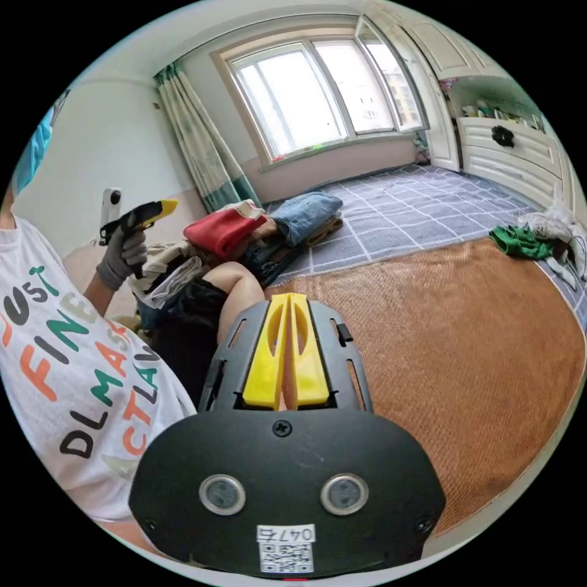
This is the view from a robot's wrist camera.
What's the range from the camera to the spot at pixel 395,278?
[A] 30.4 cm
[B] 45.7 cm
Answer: [B] 45.7 cm
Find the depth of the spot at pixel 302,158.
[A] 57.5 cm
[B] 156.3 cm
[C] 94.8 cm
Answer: [B] 156.3 cm
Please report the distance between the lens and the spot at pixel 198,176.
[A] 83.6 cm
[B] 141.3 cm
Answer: [B] 141.3 cm
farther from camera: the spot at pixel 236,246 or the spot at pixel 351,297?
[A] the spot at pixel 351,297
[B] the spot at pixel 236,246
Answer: [B] the spot at pixel 236,246
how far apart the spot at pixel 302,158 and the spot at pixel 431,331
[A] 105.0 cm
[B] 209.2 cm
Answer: [B] 209.2 cm
